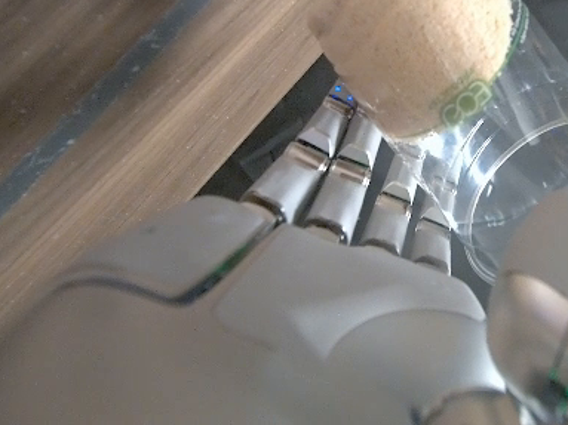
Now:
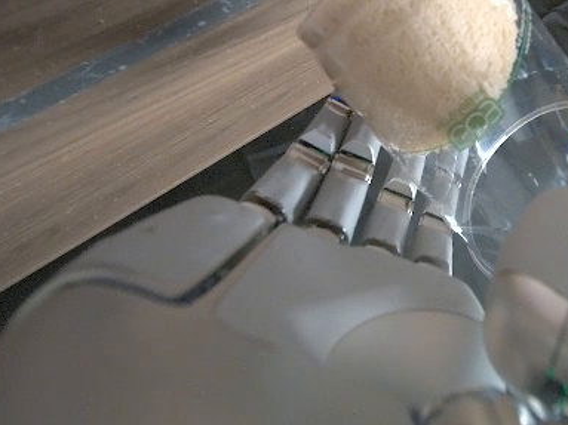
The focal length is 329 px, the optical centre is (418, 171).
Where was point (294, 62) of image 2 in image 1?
[254, 62]
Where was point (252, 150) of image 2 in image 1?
[243, 153]
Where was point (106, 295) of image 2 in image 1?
on the gripper
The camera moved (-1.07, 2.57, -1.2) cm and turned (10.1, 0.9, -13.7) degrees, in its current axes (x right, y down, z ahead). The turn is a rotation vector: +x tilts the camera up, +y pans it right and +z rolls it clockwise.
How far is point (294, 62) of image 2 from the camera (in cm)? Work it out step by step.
In image 1: (254, 62)
Lens distortion: small, but non-square pixels can throw off triangulation
Depth by eye ≈ 30.3 cm
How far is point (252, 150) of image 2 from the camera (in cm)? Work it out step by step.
In image 1: (243, 153)
Lens distortion: small
Without the rotation = (243, 153) rotated by (-10.1, -0.9, 13.7) degrees = (240, 169)
Shift in y = 169 - 150 = 19 px
Pixels from centre = 169 - 171 = -2 px
Depth = (focal length · move down - pixels from centre · move ahead) / shift = (329 · 2.57 - (-2) · (-1.2)) / 19 = (845.53 - 2.4) / 19 = 843.13 / 19 = 44.4 cm
